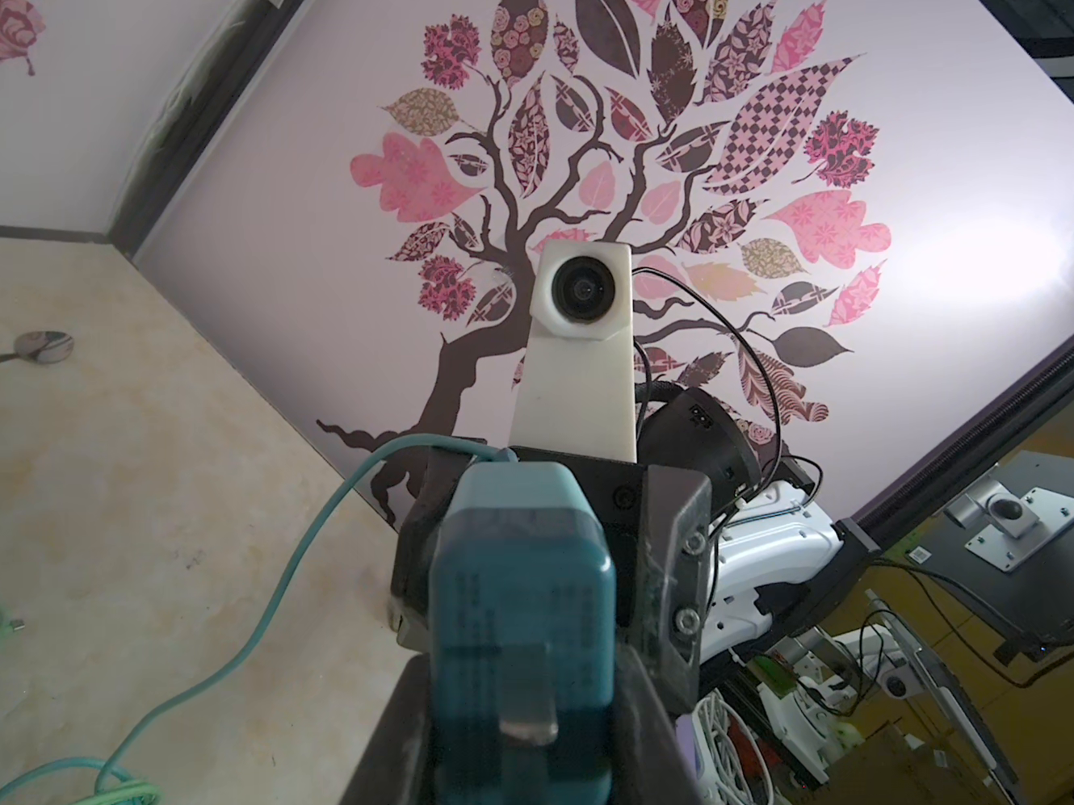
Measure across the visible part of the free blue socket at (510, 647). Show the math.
Real size ≈ 2.4 cm
Edges: (432, 649), (613, 646)
Size in pixels = sqrt((613 - 432)^2 + (649 - 646)^2) = 181 px
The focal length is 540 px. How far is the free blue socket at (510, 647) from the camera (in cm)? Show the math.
Depth = focal length * real size / size in pixels = 540 * 2.4 / 181 = 7.2 cm
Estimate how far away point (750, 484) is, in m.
0.266
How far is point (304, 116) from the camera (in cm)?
77.9
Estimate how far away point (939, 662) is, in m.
0.673
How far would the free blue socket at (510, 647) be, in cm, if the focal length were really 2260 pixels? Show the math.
Depth = focal length * real size / size in pixels = 2260 * 2.4 / 181 = 30.0 cm
